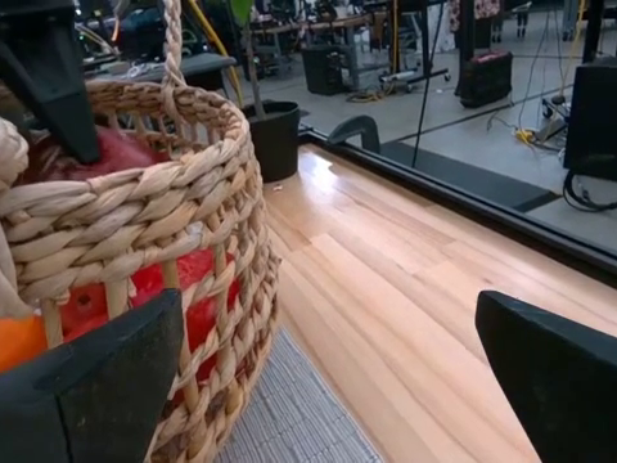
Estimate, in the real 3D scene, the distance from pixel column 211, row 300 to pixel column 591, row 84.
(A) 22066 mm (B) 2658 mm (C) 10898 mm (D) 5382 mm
(B)
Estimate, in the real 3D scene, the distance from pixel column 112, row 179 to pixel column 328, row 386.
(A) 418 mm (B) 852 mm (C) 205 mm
(C)
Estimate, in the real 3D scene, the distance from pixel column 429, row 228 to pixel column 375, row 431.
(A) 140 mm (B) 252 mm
(B)
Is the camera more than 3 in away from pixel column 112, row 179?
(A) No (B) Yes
(B)
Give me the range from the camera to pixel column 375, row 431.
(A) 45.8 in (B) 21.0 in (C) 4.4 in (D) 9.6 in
(D)
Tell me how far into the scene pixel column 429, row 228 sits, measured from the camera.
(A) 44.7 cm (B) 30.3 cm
(A)
